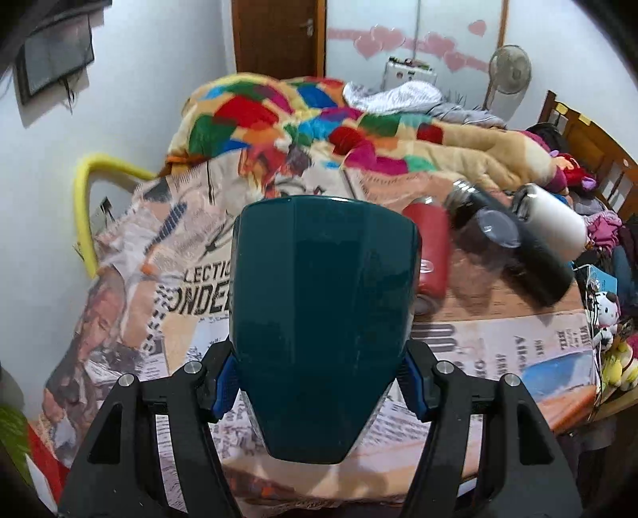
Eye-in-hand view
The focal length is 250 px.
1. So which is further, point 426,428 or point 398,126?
point 398,126
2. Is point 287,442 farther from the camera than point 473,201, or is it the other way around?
point 473,201
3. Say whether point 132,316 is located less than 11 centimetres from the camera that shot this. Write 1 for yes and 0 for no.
0
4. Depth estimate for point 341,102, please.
81.2 centimetres
